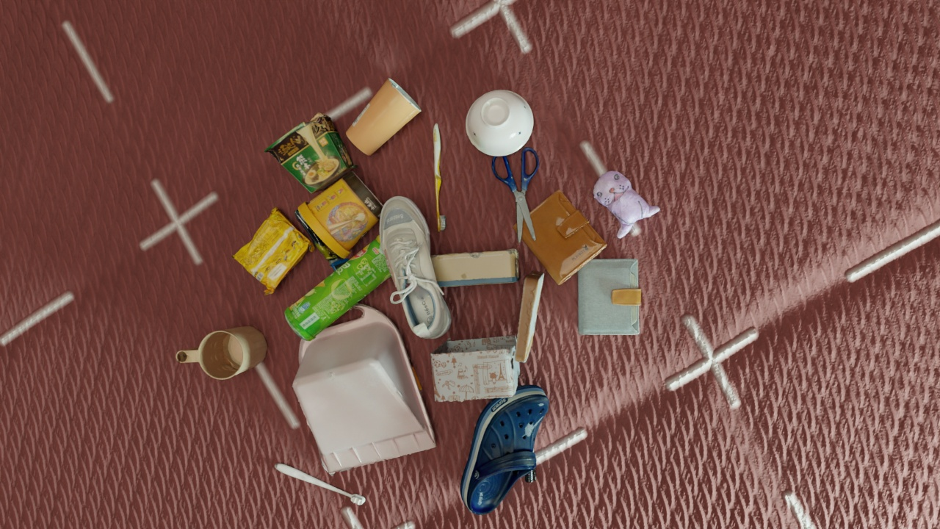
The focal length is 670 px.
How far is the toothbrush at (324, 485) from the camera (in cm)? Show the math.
Edge pixels: (275, 464), (365, 502)
Physical size parallel to the image plane ~ 17.9 cm
Size in pixels = sqrt((365 - 275)**2 + (502 - 464)**2) = 98 px
Depth = focal length * physical size / size in pixels = 670 * 17.9 / 98 = 122.4 cm
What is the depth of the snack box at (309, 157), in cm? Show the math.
Edge pixels: (279, 163), (333, 123)
Physical size parallel to the image plane ~ 11.8 cm
Size in pixels = sqrt((333 - 279)**2 + (163 - 123)**2) = 67 px
Depth = focal length * physical size / size in pixels = 670 * 11.8 / 67 = 118.0 cm
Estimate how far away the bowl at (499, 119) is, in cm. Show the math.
Edge pixels: (465, 123), (534, 123)
Physical size parallel to the image plane ~ 11.8 cm
Size in pixels = 534 - 465 = 69 px
Depth = focal length * physical size / size in pixels = 670 * 11.8 / 69 = 114.6 cm
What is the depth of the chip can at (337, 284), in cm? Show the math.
Edge pixels: (292, 329), (384, 256)
Physical size parallel to the image plane ~ 20.4 cm
Size in pixels = sqrt((384 - 292)**2 + (329 - 256)**2) = 117 px
Depth = focal length * physical size / size in pixels = 670 * 20.4 / 117 = 116.8 cm
